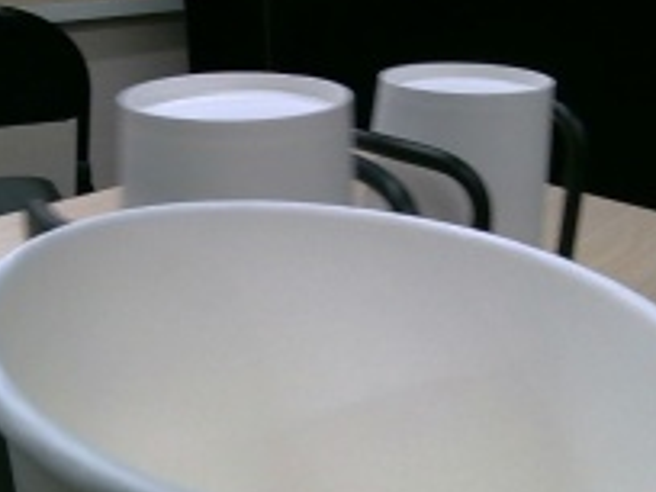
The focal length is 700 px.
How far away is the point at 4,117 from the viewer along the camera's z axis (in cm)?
96.8

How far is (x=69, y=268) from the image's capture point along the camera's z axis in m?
0.084

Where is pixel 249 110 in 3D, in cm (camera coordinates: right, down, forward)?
(-1.7, -2.9, 15.2)

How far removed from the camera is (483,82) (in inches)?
8.86

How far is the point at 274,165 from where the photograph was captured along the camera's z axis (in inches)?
5.84

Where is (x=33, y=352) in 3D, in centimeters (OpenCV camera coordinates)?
(-3.4, 1.2, 7.8)

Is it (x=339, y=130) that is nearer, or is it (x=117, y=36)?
(x=339, y=130)

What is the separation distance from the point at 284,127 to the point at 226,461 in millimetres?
72

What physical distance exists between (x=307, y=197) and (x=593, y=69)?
1.170 metres

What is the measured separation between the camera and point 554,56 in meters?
1.247

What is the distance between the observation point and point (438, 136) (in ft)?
0.716

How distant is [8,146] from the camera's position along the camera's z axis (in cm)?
154.7

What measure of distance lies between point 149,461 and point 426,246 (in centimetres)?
5.2

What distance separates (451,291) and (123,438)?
5.2cm

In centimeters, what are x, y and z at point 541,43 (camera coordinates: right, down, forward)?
(35.7, -34.2, 125.4)

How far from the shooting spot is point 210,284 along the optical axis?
102 mm

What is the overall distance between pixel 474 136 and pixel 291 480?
13.7cm

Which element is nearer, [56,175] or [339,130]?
[339,130]

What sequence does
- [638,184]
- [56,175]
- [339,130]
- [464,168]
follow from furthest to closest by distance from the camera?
[56,175], [638,184], [464,168], [339,130]

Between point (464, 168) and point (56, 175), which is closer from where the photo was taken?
point (464, 168)

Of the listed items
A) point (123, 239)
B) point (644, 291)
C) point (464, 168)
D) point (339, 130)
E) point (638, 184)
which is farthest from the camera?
point (638, 184)

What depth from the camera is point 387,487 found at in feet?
0.349
